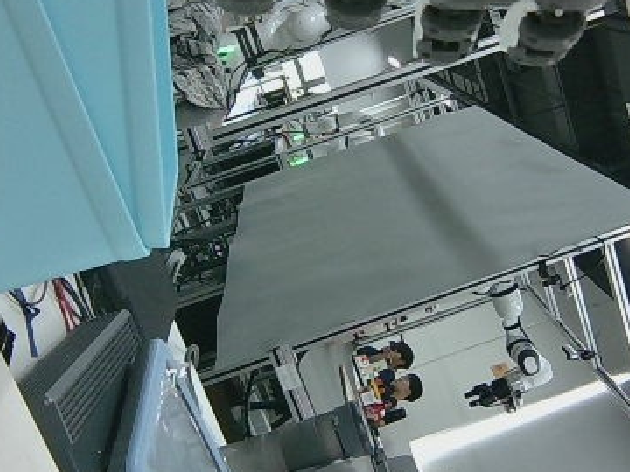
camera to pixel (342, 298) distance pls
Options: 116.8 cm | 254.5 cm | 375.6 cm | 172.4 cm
254.5 cm
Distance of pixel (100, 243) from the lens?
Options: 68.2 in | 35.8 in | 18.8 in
18.8 in
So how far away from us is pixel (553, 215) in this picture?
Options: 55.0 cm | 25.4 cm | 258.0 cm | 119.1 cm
258.0 cm
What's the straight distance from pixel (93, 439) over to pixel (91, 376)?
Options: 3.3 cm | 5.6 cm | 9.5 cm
5.6 cm
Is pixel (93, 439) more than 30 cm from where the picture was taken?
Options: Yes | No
Yes
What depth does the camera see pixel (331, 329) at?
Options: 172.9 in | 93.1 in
93.1 in
